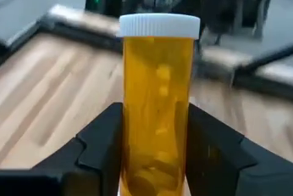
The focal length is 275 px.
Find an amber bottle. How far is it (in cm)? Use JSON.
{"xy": [154, 117], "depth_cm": 8.5}
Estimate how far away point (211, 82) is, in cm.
69.0
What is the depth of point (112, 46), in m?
0.731
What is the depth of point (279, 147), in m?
0.543
